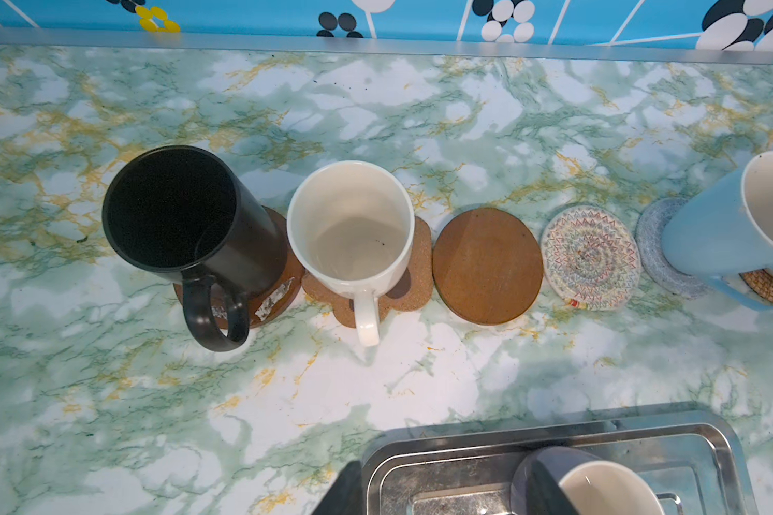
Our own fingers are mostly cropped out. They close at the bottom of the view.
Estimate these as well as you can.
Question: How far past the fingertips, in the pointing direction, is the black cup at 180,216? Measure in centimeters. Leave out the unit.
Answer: 20.2

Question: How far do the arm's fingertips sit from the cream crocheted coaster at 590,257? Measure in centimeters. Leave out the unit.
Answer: 31.3

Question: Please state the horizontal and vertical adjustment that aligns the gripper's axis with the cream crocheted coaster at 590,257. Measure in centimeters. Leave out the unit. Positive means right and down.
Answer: [+15.7, +5.1]

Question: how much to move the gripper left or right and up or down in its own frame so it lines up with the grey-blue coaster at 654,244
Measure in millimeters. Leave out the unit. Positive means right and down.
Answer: [+229, +44]

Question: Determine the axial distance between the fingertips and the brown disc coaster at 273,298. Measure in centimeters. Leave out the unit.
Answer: 20.7

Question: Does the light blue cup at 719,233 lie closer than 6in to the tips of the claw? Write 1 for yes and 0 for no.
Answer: 0

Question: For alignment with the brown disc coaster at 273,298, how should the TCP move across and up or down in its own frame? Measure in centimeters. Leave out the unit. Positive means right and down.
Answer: [-14.5, +6.3]

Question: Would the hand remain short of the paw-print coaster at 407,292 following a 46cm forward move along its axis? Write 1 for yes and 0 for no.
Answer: 0

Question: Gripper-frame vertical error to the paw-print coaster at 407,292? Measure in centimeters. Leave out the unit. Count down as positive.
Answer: +6.8

